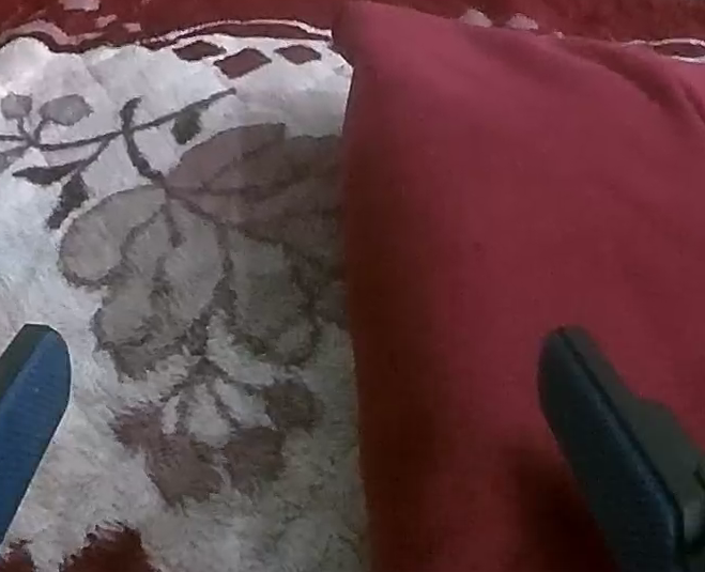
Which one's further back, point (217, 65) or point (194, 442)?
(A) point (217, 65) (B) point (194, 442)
A

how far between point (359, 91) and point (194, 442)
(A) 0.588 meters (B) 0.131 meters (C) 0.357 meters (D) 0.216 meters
B

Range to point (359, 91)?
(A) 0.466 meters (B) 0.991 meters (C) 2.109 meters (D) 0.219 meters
D

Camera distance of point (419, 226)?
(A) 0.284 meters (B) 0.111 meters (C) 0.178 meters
C

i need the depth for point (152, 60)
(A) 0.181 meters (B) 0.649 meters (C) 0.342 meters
C

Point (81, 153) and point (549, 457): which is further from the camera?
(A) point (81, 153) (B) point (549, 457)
A

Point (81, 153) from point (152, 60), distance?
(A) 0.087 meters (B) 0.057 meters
A

